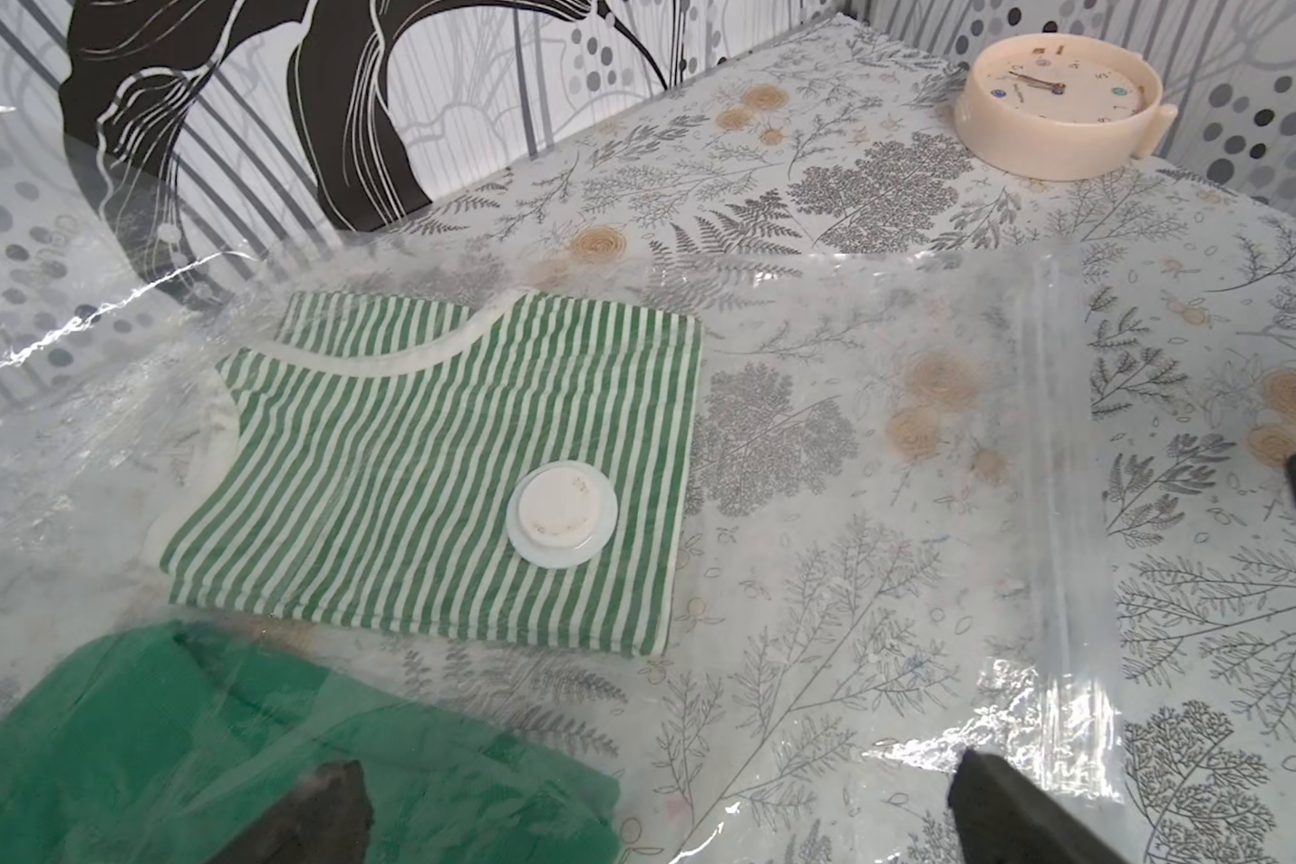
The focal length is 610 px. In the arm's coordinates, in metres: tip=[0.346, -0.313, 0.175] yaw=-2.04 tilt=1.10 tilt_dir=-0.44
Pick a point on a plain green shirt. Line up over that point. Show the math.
Plain green shirt: pixel (145, 782)
Going straight down, the gripper lands at: (672, 851)
Error right in the image ~ -0.211 m
Error up in the image ~ 0.023 m
Image right, in the arm's axes = (cos(yaw), sin(yaw)) = (cos(-2.04), sin(-2.04)) = (-0.452, -0.892)
Image up, in the arm's axes = (-sin(yaw), cos(yaw)) = (0.892, -0.452)
Move = error right * image right + error up * image up = -0.211 * (-0.452, -0.892) + 0.023 * (0.892, -0.452) = (0.116, 0.178) m
New position = tip + move = (0.346, -0.313) + (0.116, 0.178) = (0.462, -0.135) m
Length of the move = sqrt(0.116**2 + 0.178**2) = 0.212 m
Already lined up (within 0.02 m)? 0.212 >= 0.02, so no
